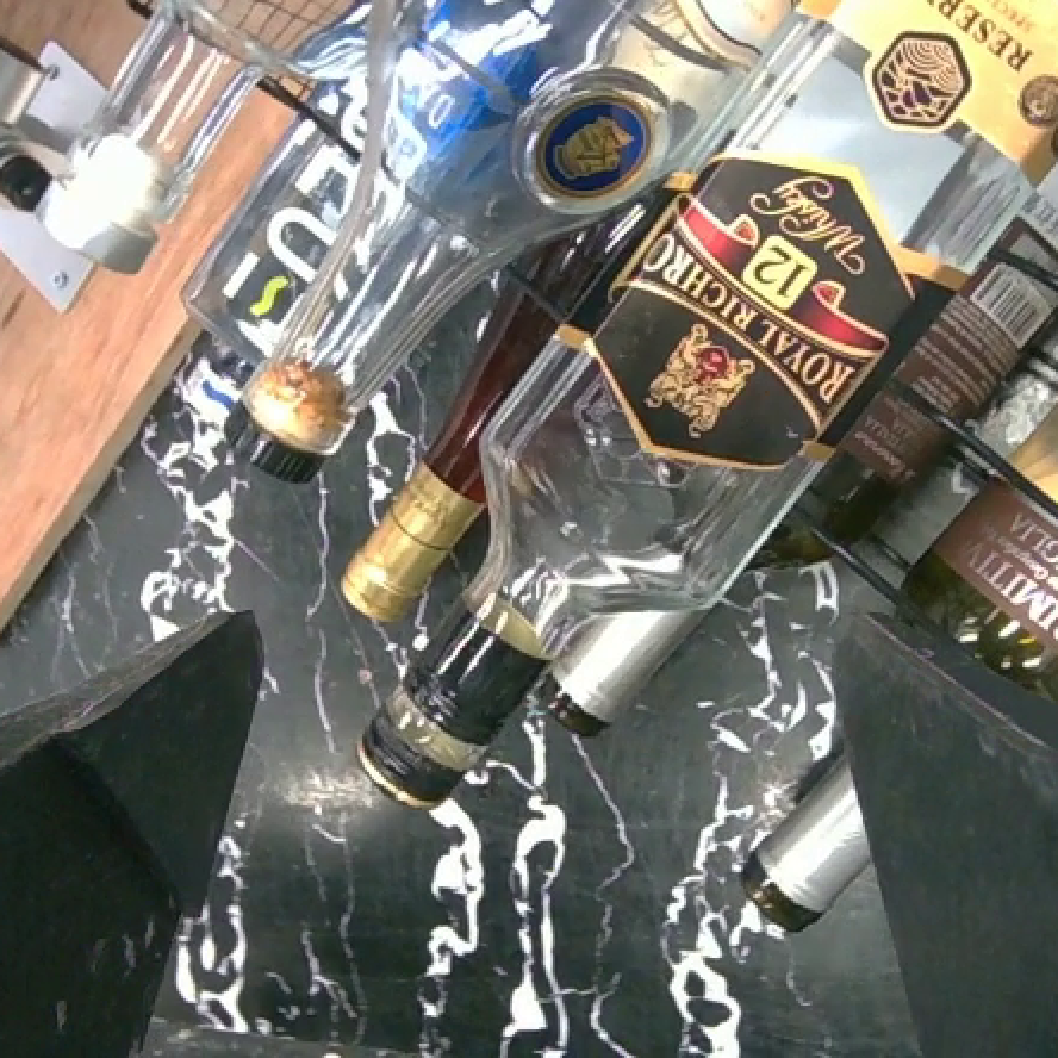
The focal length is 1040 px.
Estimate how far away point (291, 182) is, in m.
0.374
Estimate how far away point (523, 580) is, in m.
0.246
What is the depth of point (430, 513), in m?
0.384
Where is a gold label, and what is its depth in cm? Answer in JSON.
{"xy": [999, 34], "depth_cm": 20.3}
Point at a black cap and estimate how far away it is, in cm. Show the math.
Pixel: (270, 456)
Opposite edges: (226, 423), (314, 477)
Apparent size = sqrt((314 - 226)^2 + (477 - 423)^2) = 103 px
Actual size: about 2.7 cm
Distance from the camera = focal length * actual size / apparent size = 1040 * 2.7 / 103 = 27.3 cm
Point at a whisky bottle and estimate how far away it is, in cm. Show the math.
Pixel: (930, 86)
Opposite edges: (650, 233), (866, 401)
Apparent size = sqrt((866 - 650)^2 + (401 - 233)^2) = 274 px
Actual size: about 5.8 cm
Distance from the camera = focal length * actual size / apparent size = 1040 * 5.8 / 274 = 22.0 cm
